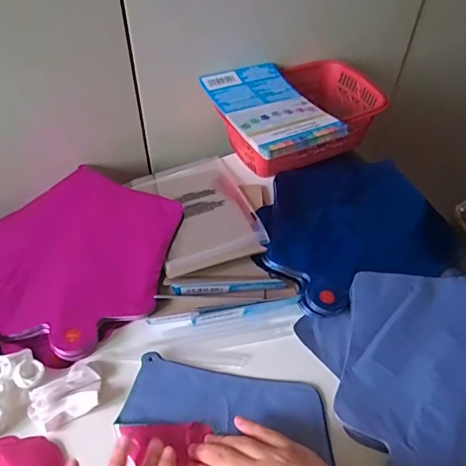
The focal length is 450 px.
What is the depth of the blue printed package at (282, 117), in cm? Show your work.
Opposite edges: (200, 77), (347, 134)
Actual size ≈ 19.6 cm
Size in the image = √((347 − 200)² + (134 − 77)²) = 158 px
Depth = focal length × actual size / size in the image = 450 × 19.6 / 158 = 55.8 cm
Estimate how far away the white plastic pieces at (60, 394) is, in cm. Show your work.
Opposite edges: (29, 418), (100, 376)
Actual size ≈ 7.6 cm
Size in the image = √((100 − 29)² + (418 − 376)²) = 82 px
Depth = focal length × actual size / size in the image = 450 × 7.6 / 82 = 41.7 cm
